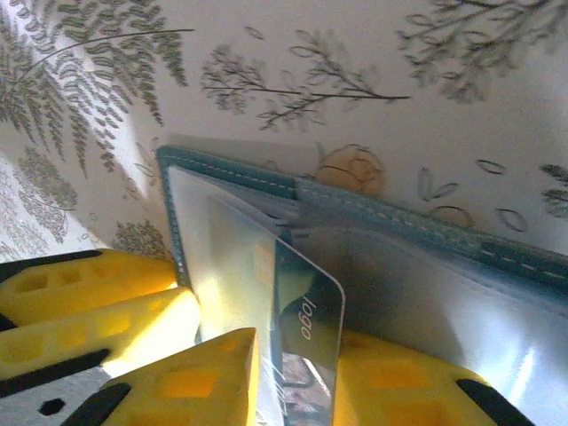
* **real distance the point at (316,231) to the point at (239,74):** 4.7 cm
* **the point at (51,326) z distance from camera:** 10.5 cm
* **pixel of the holder:** (426,232)
